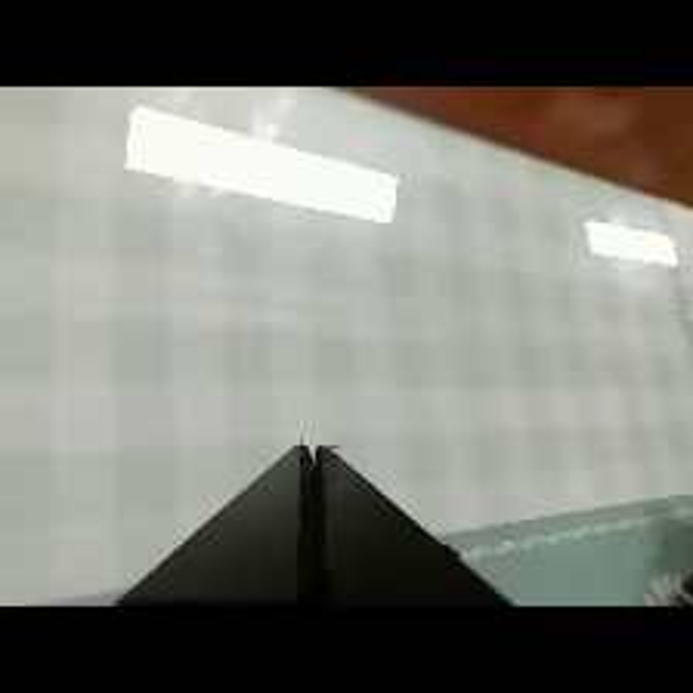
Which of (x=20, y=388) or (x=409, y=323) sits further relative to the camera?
(x=409, y=323)

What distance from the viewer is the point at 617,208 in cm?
89.6

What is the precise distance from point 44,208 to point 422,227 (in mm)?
338

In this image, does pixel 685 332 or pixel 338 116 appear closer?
pixel 338 116

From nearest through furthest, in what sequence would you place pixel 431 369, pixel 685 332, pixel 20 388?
1. pixel 20 388
2. pixel 431 369
3. pixel 685 332

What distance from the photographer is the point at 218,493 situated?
0.48 m

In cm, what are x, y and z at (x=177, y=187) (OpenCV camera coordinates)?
(-10.3, -12.2, 52.9)

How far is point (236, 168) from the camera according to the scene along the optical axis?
1.855 feet

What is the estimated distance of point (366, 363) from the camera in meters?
0.59

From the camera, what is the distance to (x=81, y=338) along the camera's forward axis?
458mm

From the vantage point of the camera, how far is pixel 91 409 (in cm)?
45.0

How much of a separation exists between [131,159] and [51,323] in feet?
0.45

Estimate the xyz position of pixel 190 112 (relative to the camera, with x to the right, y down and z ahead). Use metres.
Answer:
(-0.099, -0.183, 0.552)

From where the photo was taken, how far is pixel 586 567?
0.65 meters

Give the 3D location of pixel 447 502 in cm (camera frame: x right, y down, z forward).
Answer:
(9.9, 11.5, 59.3)

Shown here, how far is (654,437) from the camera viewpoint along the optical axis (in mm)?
785

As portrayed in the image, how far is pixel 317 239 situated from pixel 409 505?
22.2 centimetres

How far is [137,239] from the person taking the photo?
49.9cm

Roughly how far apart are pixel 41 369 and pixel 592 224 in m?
0.65

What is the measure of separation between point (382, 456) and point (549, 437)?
202 mm

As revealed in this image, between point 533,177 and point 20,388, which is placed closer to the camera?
point 20,388

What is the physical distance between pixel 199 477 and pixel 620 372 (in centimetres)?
50.6

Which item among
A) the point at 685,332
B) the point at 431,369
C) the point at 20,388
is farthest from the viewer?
the point at 685,332
